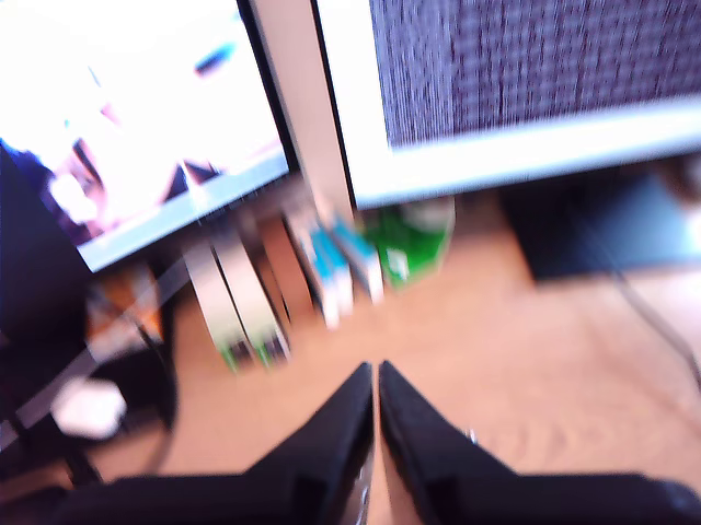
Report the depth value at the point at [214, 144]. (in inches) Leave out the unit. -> 18.3
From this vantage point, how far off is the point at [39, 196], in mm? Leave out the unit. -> 396
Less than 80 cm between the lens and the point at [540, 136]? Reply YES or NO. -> YES
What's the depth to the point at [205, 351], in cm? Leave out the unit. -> 55.9
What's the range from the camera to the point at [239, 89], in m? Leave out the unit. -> 0.454
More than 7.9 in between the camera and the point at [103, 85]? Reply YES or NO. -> YES
